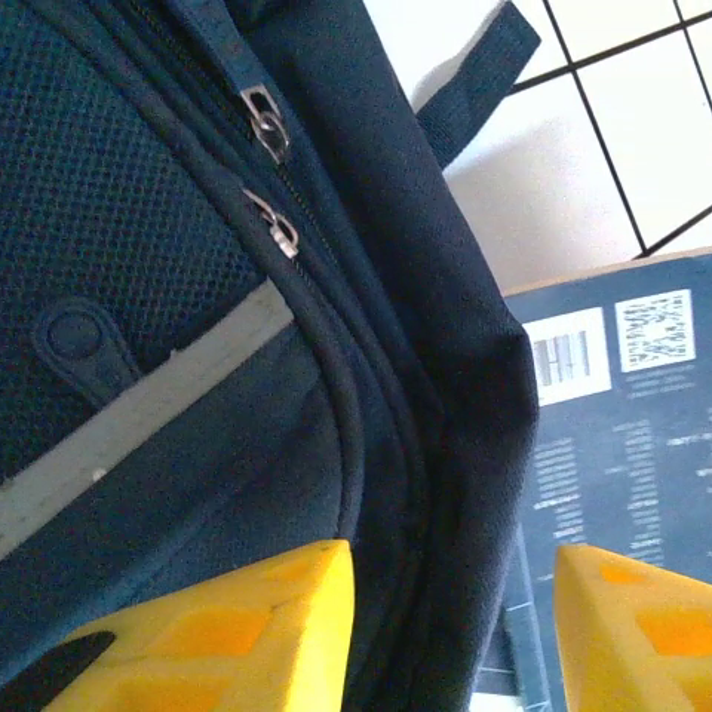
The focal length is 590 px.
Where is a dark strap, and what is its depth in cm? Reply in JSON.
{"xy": [453, 117], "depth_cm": 24.5}
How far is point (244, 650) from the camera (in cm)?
7.3
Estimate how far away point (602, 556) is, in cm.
8.4
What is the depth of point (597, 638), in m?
0.071
